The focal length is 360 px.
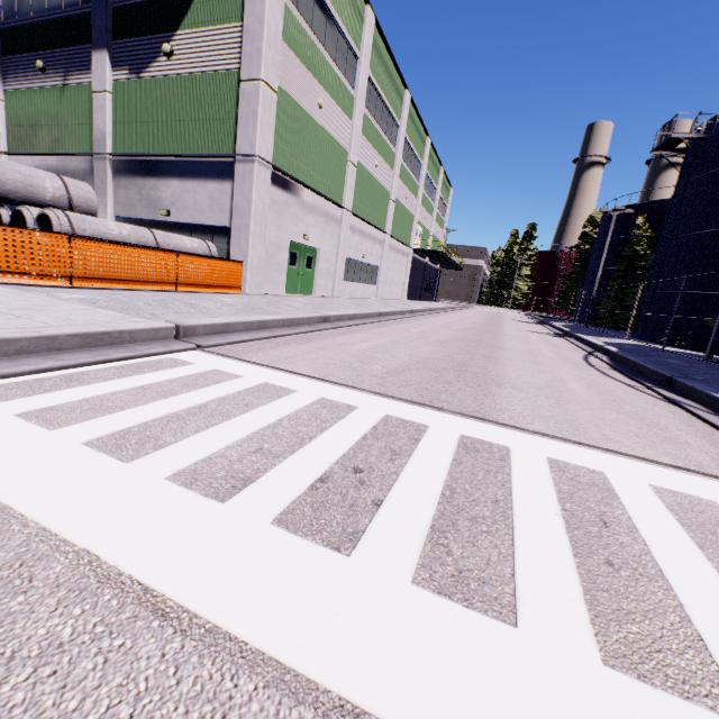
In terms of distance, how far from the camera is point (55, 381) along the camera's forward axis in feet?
10.3

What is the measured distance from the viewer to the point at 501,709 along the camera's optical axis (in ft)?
3.56

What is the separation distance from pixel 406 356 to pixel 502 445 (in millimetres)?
3584

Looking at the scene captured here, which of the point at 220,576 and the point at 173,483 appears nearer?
the point at 220,576

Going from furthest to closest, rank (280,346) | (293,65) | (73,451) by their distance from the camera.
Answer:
(293,65) → (280,346) → (73,451)

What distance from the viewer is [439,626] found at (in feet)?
4.36

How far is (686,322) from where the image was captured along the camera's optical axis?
62.1ft

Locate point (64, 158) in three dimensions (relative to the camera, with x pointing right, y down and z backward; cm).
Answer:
(-1419, -965, -1730)

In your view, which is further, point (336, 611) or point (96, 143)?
point (96, 143)

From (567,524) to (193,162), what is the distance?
17275 millimetres

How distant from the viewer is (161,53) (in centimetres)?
1439

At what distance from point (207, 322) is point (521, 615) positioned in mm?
5340

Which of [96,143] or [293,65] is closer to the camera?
[293,65]

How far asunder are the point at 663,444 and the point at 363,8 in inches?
952

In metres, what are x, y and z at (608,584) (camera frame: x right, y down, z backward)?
(1.14, 1.03, -1.65)

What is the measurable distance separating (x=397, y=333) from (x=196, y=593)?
882cm

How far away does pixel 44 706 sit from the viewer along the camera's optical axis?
95cm

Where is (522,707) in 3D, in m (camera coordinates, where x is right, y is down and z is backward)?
(0.50, 1.06, -1.10)

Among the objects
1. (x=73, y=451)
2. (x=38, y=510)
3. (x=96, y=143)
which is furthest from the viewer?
(x=96, y=143)

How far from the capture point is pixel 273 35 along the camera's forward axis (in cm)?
1281

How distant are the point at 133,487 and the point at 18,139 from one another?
2598 cm

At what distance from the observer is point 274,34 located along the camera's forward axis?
12852 millimetres

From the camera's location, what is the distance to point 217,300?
11336 mm
